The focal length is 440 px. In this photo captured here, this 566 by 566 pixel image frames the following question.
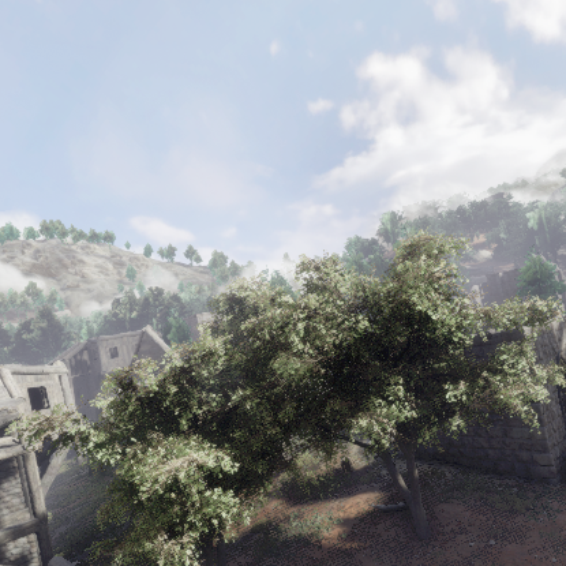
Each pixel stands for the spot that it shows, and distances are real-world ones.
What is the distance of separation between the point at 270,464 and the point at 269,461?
1.20ft

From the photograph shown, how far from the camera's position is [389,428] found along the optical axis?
33.8 ft

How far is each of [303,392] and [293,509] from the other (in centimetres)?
566

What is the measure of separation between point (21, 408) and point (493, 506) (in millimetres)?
16313

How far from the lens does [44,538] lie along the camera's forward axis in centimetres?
1450

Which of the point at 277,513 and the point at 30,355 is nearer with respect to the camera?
the point at 277,513

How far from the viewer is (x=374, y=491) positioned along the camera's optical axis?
603 inches

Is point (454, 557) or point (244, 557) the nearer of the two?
point (454, 557)

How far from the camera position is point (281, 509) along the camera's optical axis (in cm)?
1690

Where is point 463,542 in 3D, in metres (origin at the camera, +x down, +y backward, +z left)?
(7.00, -11.09, -4.80)

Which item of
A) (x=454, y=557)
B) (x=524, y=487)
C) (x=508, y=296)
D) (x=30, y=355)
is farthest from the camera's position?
(x=30, y=355)

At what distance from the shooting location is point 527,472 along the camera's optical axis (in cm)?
1458

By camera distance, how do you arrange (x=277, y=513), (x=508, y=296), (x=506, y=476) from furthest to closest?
1. (x=508, y=296)
2. (x=277, y=513)
3. (x=506, y=476)

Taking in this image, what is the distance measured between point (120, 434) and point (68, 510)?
57.3ft

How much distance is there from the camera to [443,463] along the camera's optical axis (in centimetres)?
1651

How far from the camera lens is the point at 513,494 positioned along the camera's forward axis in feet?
42.2

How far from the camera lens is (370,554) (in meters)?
11.8

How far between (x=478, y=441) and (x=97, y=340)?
3112cm

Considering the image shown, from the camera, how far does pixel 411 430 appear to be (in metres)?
11.6

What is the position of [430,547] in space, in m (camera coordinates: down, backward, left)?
(7.20, -11.12, -3.96)

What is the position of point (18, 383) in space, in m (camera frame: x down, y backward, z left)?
(4.29, -17.34, 10.94)

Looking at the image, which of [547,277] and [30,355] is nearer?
[547,277]

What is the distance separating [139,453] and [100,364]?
1193 inches
